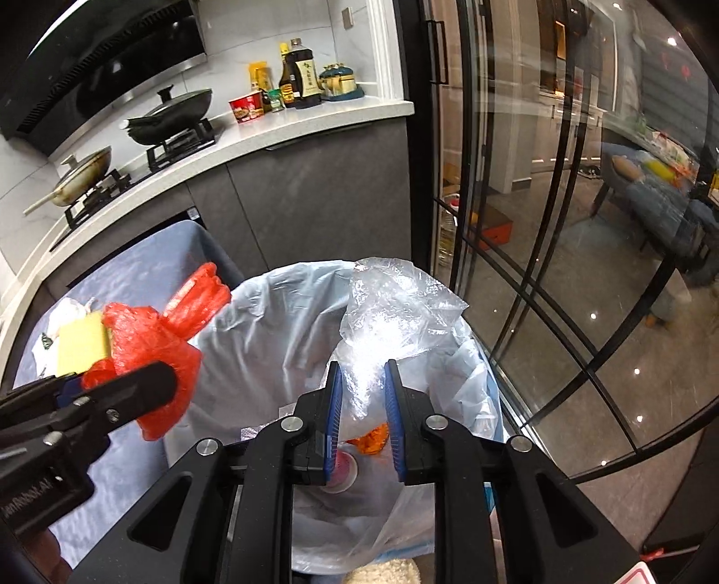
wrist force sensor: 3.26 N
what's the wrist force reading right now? 3.26 N
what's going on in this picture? a black gripper is reaching over a lined bin in a kitchen, with a stove and counter behind it and glass doors to the right.
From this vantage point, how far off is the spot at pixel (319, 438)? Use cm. I'd say 7 cm.
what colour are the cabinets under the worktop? dark grey
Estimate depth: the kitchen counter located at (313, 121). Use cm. Roughly 58 cm.
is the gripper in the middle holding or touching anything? it seems to have a crumpled clear plastic bag between its jaws, over the bin.
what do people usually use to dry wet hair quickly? a hair dryer
